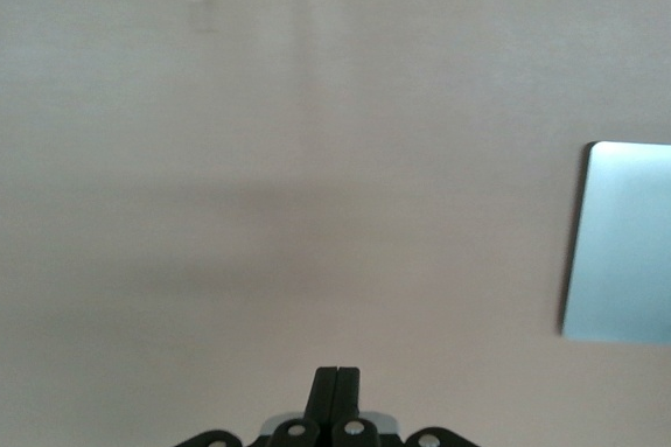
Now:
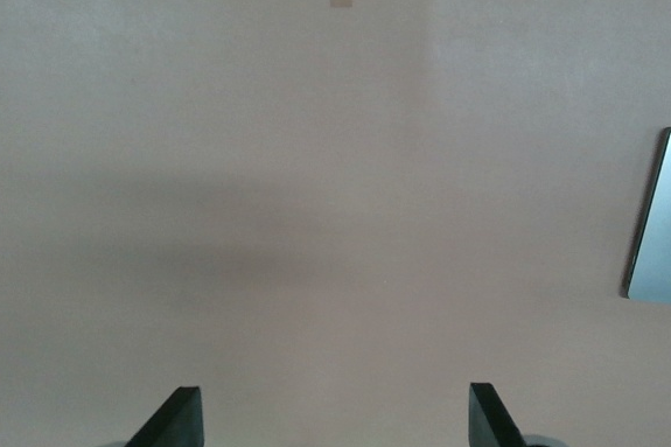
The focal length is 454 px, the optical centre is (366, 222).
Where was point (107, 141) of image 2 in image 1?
out of view
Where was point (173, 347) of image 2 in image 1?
[68, 405]
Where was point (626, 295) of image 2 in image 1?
[561, 335]
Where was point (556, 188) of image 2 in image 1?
[469, 217]
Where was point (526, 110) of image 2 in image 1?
[427, 131]
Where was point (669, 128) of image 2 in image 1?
[591, 144]
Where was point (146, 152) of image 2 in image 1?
[17, 197]
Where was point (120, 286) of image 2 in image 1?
[5, 342]
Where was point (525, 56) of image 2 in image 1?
[419, 72]
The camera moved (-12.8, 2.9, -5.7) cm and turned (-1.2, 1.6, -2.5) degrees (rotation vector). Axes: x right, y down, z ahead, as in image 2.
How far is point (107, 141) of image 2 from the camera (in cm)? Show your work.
In image 1: out of view, so can't triangulate
Depth ≈ 52.0 cm
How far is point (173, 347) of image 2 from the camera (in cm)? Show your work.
In image 1: (68, 405)
Lens distortion: small
Without the rotation = (68, 405) rotated by (1.2, -1.6, 2.5) degrees = (44, 384)
Parallax in x = 44 - 173 = -129 px
Pixels from centre = 44 - 366 = -322 px
Depth = (focal length * move right - pixels from centre * move ahead) / parallax = (454 * (-12.8) - (-322) * (-5.7)) / (-129) = (-5811.2 - 1835.4) / (-129) = -7646.6 / (-129) = 59.3 cm
